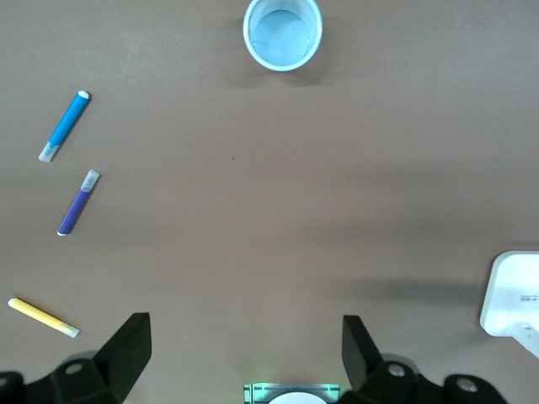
Determine the lateral and vertical displacement of the end effector required to align it with the pale blue translucent plastic cup in the end effector's frame. In centimeters, please. No need to be exact.
Answer: Right 3cm, up 27cm
What depth would a depth sensor at the camera report for the pale blue translucent plastic cup, in centimeters? No need to be exact.
Answer: Around 45cm
